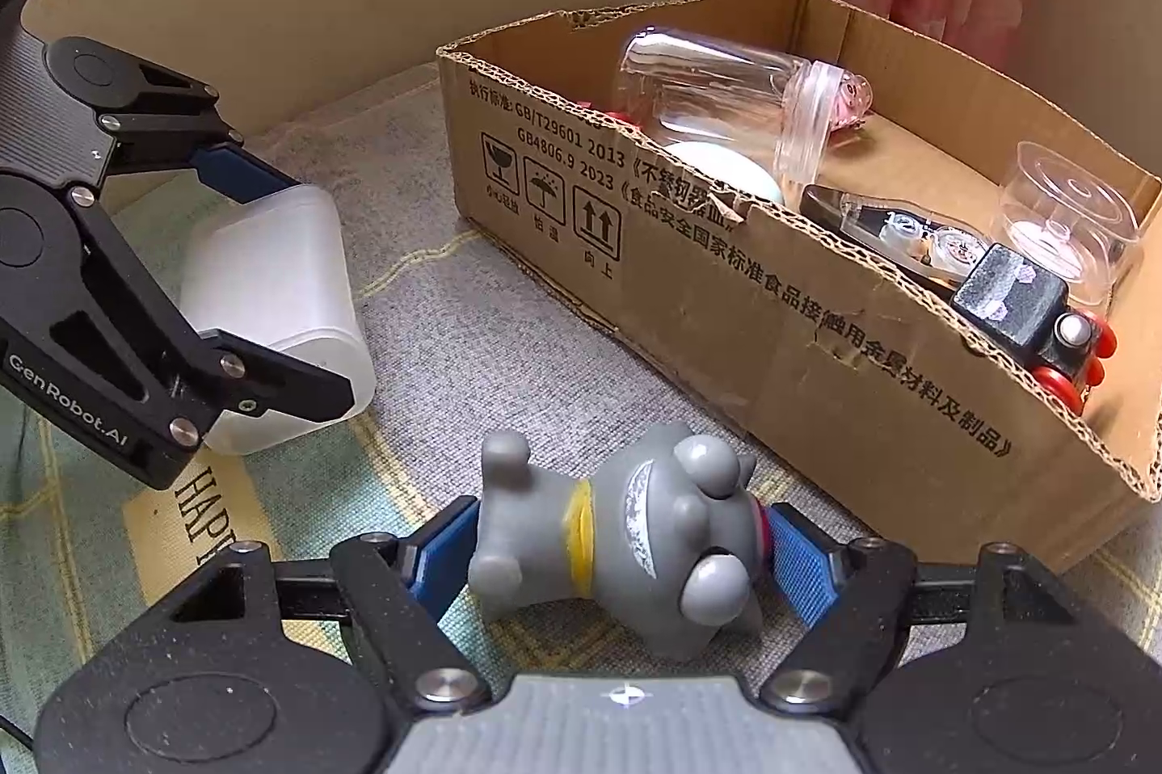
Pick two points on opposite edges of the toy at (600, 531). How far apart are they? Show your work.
True span ≈ 5.8 cm
Endpoints: (480, 518), (768, 551)
Apparent span = √((768 - 480)² + (551 - 518)²) = 290 px
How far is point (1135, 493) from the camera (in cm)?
8.6
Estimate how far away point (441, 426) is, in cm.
17.8
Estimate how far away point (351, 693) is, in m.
0.05
